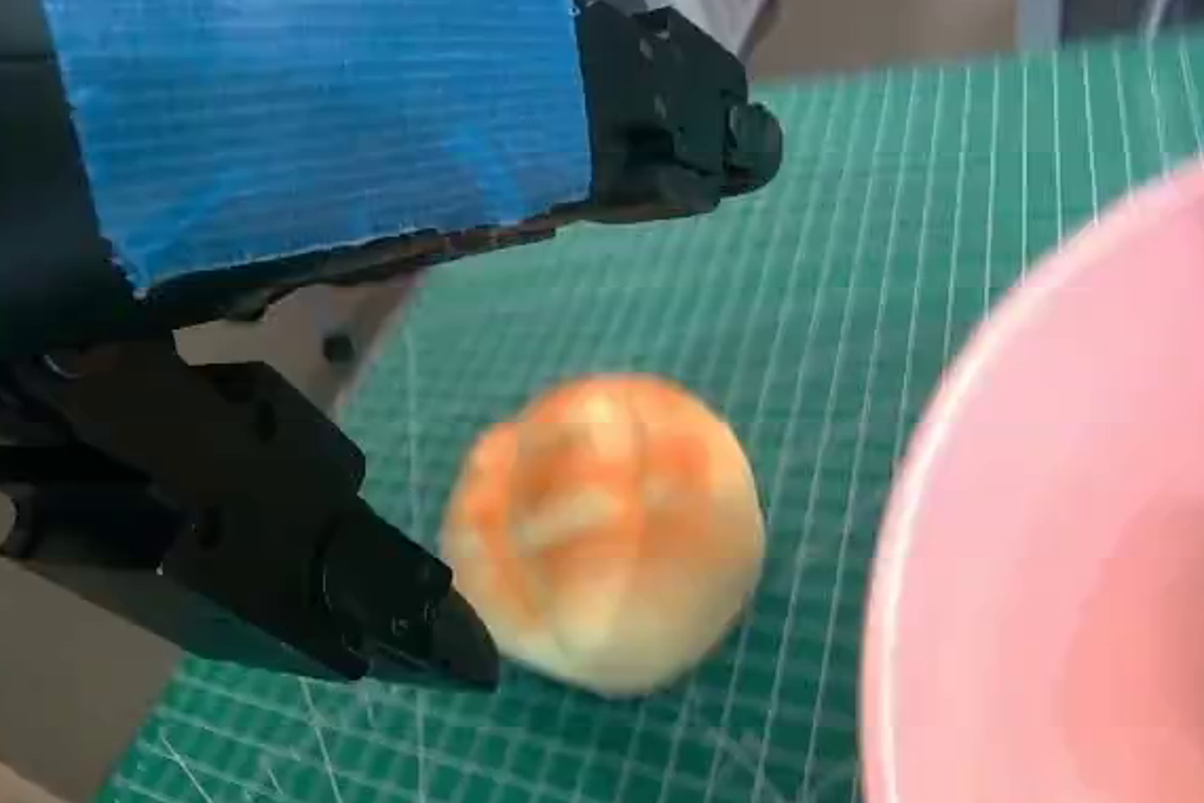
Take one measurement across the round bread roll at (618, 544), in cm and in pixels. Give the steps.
Real span ≈ 7.1 cm
Edge pixels: (526, 407), (696, 661)
Span in pixels = √((696 − 526)² + (661 − 407)²) = 306 px
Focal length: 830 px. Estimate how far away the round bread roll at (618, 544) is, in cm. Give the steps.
Distance = focal length × real span / span in pixels = 830 × 7.1 / 306 = 19.3 cm
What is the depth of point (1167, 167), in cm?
24.9
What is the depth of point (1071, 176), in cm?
26.0
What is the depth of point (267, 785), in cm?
20.7
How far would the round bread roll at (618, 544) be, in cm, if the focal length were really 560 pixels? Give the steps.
Distance = focal length × real span / span in pixels = 560 × 7.1 / 306 = 13.0 cm
